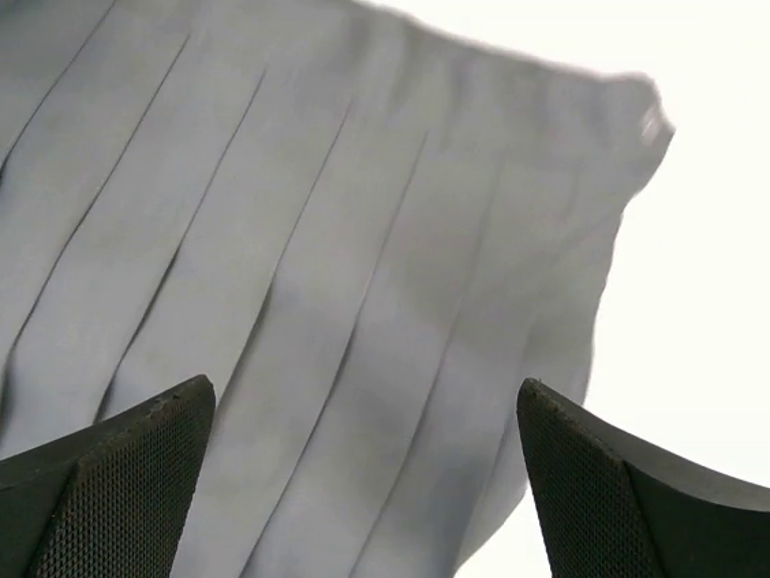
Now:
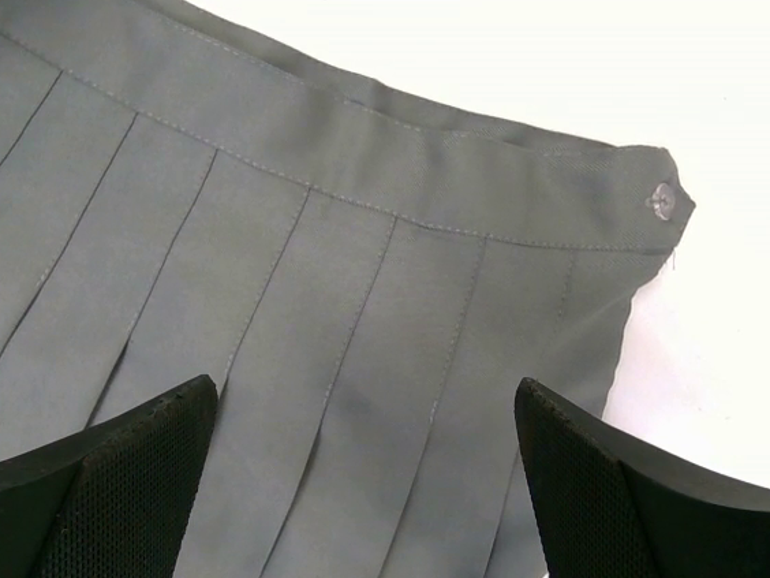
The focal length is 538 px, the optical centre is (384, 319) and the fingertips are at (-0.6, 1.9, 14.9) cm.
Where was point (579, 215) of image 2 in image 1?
[580, 137]
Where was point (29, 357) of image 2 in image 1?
[85, 262]
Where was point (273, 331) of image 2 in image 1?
[316, 235]
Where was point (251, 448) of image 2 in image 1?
[293, 341]
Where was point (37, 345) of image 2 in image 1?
[93, 250]
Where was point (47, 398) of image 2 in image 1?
[101, 303]
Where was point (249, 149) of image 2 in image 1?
[294, 69]
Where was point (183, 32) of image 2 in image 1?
out of view
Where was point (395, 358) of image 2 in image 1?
[424, 259]
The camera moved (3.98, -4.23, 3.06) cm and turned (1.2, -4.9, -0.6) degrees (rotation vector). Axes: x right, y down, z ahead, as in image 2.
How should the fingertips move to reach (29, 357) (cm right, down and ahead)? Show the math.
Match in image 1: (85, 262)
Lens distortion: small
With the camera's turn undone = (85, 262) rotated by (-1.2, 4.9, 0.6) degrees = (144, 273)
Disparity in x = 144 − 29 = 115 px
Pixels from centre = 144 − 384 = -240 px
Depth = (focal length × move right − pixels from centre × move ahead) ÷ disparity = (538 × 3.98 − (-240) × 3.06) ÷ 115 = (2141.24 − (-734.4)) ÷ 115 = 2875.64 ÷ 115 = 25.0 cm
Right of the camera ≈ -16.8 cm
Down from the camera ≈ 1.8 cm
Offset = (right, down, depth) − fingertips = (-16.8, 1.8, 25.0) − (-0.6, 1.9, 14.9) = (-16.2, -0.1, 10.1) cm
Between the fingers? no
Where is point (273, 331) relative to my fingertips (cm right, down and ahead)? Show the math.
Match in image 1: (316, 235)
Lens distortion: small
With the camera's turn undone = (316, 235) rotated by (-1.2, 4.9, 0.6) degrees = (363, 247)
Disparity in x = 363 − 273 = 90 px
Pixels from centre = 363 − 384 = -21 px
Depth = (focal length × move right − pixels from centre × move ahead) ÷ disparity = (538 × 3.98 − (-21) × 3.06) ÷ 90 = (2141.24 − (-64.26)) ÷ 90 = 2205.5 ÷ 90 = 24.5 cm
Right of the camera = (x − centre x) × depth ÷ focal length = (273 − 384) × 24.5 ÷ 538 = -5.1 cm
Down from the camera = (y − centre y) × depth ÷ focal length = (331 − 319) × 24.5 ÷ 538 = 0.5 cm
Offset = (right, down, depth) − fingertips = (-5.1, 0.5, 24.5) − (-0.6, 1.9, 14.9) = (-4.5, -1.4, 9.6) cm
Between the fingers? no
